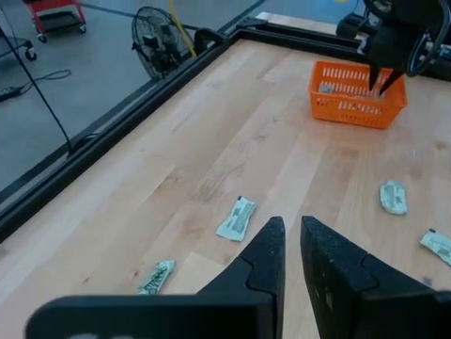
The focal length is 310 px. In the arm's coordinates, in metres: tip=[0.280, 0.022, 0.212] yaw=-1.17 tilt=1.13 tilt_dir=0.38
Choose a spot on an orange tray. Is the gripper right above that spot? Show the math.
Orange tray: pixel (348, 104)
Going straight down, the gripper lands: below the image
Error right in the image ≈ 0.130 m
Error up in the image ≈ 0.341 m
Image right, in the arm's axes = (cos(yaw), sin(yaw)) = (cos(-1.17), sin(-1.17)) = (0.390, -0.921)
Image up, in the arm's axes = (-sin(yaw), cos(yaw)) = (0.921, 0.390)
Move = error right × image right + error up × image up = 0.130 × (0.390, -0.921) + 0.341 × (0.921, 0.390) = (0.365, 0.013) m
Goal = tip + move = (0.280, 0.022) + (0.365, 0.013) = (0.645, 0.035) m
Distance to move = √(0.365² + 0.013²) = 0.365 m
Lined up (within 0.02 m)? 0.365 ≥ 0.02, so no
